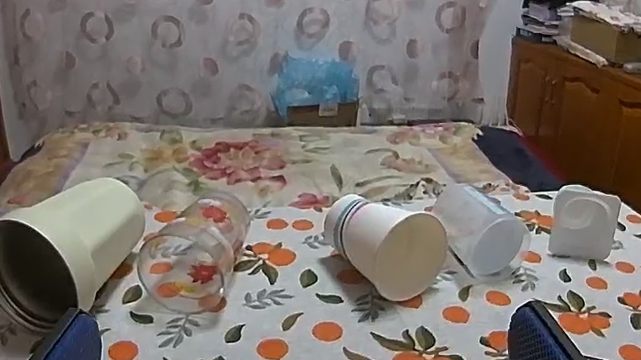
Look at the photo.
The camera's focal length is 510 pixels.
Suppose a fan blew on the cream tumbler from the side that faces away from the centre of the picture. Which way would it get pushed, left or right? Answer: right
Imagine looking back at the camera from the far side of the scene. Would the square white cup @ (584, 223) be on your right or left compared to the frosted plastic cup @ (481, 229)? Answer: left
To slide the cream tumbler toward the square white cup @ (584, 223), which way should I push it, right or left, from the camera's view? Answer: right
